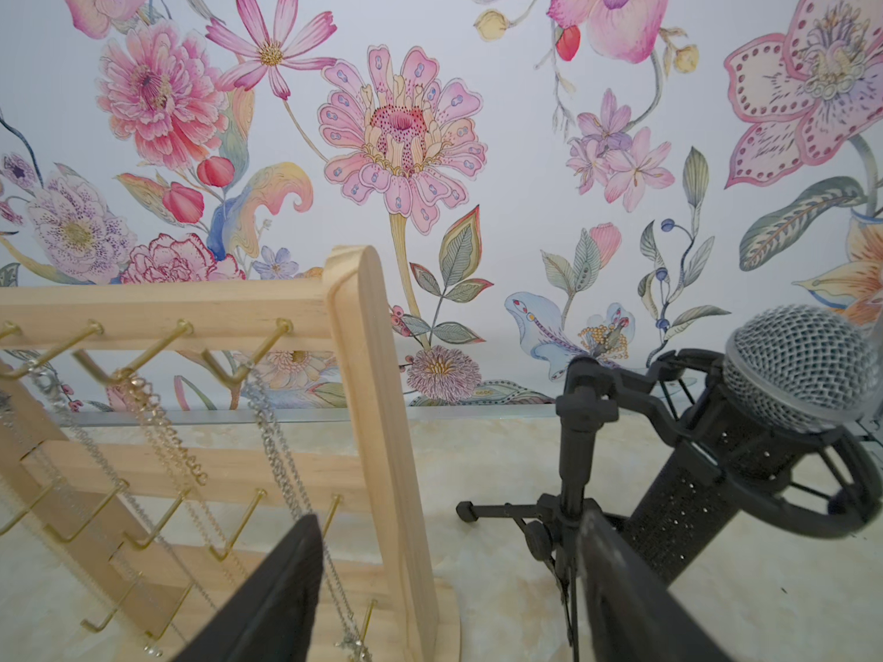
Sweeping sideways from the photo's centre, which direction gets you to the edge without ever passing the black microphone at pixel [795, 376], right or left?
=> Left
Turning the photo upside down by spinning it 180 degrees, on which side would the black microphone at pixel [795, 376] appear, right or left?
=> Left
